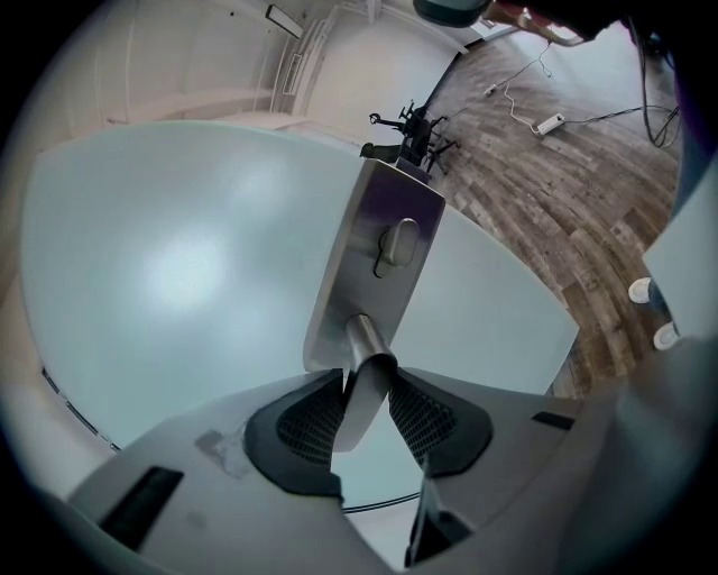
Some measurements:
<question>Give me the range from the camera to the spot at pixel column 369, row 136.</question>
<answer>The depth is 8.6 feet.</answer>
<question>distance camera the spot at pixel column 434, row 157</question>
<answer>Maybe 6.0 feet.</answer>
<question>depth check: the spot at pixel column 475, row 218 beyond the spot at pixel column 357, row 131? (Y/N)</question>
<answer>N.</answer>
